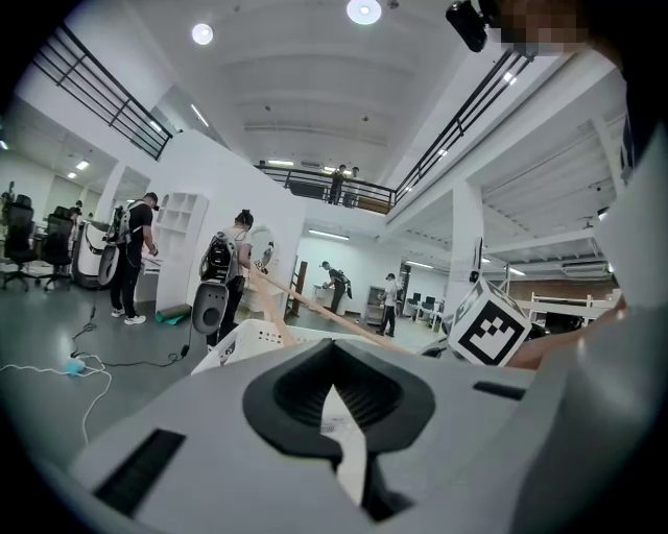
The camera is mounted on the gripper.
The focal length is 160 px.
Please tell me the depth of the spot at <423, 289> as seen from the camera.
4.93 metres

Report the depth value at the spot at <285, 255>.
2.16 metres

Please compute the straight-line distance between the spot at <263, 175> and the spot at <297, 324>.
2.78 metres

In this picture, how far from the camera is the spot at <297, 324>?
3.01 metres

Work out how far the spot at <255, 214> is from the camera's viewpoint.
2.14 metres

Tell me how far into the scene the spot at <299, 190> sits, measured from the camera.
4.14 metres

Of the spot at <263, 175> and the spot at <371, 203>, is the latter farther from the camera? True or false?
True

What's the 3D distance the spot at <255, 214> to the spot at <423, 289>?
5.33 metres

